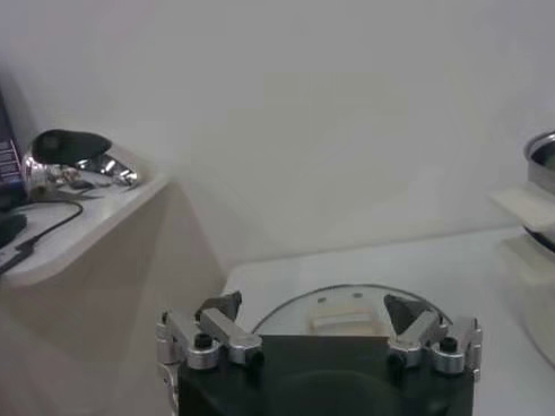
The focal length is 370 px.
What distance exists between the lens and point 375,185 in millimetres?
656

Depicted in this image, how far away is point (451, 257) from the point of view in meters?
0.598

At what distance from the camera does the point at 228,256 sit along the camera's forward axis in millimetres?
743

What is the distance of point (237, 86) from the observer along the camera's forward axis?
626mm

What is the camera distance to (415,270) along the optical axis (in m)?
0.588

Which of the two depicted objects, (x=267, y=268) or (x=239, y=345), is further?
(x=267, y=268)

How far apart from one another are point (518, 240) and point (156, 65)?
1.930 feet

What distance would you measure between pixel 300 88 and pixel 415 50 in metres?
0.191

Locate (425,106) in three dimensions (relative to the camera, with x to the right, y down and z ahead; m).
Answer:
(0.244, -0.166, 0.597)

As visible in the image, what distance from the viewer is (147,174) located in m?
0.678

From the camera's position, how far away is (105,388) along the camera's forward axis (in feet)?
2.951

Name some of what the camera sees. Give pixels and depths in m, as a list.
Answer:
- cover (334, 311): 0.465 m

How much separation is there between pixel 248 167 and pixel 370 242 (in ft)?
0.873

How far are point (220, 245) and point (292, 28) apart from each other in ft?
1.343

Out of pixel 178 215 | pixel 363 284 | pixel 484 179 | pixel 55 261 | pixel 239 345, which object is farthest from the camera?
pixel 178 215

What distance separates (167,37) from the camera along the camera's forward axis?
613mm

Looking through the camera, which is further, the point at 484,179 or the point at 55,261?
the point at 484,179

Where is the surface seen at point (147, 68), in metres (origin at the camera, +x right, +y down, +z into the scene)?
(-0.216, -0.233, 0.635)
